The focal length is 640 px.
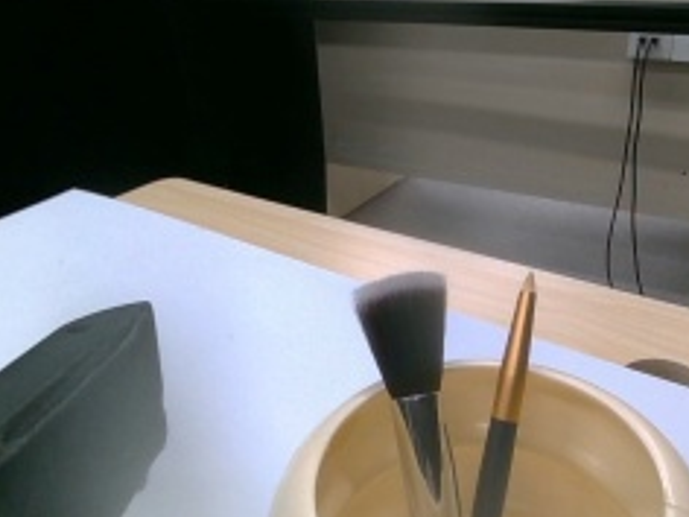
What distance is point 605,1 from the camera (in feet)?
3.003

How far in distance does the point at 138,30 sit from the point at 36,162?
38.6cm

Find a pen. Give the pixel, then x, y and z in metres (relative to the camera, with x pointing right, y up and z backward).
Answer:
[500, 430], at (0.042, -0.046, -0.163)

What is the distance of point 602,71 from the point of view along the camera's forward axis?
1.286m

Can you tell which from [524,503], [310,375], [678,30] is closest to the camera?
[524,503]

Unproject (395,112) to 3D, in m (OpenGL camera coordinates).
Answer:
(0.139, 0.382, -1.674)

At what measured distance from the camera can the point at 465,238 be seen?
6.161ft

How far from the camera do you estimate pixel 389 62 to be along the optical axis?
1623 millimetres

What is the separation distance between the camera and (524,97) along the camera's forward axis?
4.679 ft

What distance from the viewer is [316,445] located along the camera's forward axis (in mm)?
155

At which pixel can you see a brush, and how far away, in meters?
(416, 387), 0.161 meters

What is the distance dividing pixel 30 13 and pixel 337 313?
125.2cm

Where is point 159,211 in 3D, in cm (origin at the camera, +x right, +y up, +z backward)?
(-17.3, 4.3, -62.0)

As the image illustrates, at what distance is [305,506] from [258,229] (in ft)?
1.420

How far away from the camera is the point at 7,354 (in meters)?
0.391

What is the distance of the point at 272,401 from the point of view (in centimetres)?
32.4

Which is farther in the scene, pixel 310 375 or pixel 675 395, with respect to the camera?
pixel 310 375

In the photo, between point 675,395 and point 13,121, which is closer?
point 675,395

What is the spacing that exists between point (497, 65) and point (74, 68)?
3.036 ft
